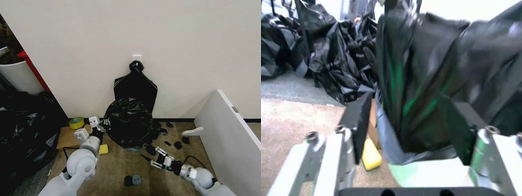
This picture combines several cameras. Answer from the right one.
lens-to-spot at pixel [316, 38] distance:
87.6 cm
nearer to lens (the spot at pixel [366, 76] / the spot at pixel [314, 119]):
the spot at pixel [314, 119]
the spot at pixel [343, 73] depth (from camera):
86.4 cm
depth reading for the spot at pixel [302, 92]:
76.2 cm
spatial distance the spot at pixel [343, 73] to the spot at pixel [366, 76]:
15.1 cm
camera depth of the spot at pixel [281, 75]:
83.1 cm
